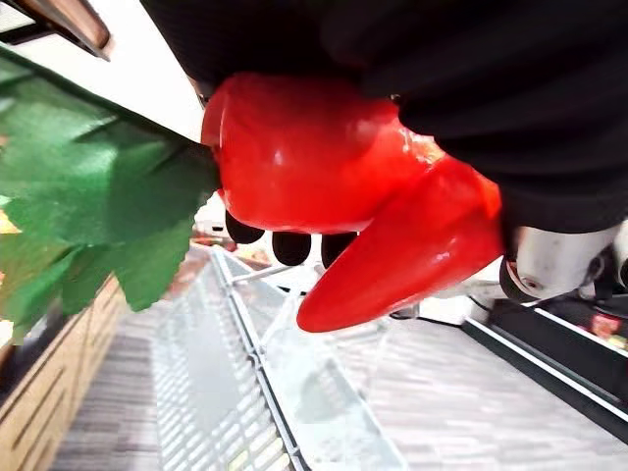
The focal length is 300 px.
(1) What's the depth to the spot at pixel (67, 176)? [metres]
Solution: 0.084 metres
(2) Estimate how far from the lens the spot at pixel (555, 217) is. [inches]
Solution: 2.9 inches
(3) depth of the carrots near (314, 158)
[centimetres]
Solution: 8.6 centimetres
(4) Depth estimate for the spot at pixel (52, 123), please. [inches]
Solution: 3.1 inches
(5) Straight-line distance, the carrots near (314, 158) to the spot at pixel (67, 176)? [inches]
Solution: 2.8 inches
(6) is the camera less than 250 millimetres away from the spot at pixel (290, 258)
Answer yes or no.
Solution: yes
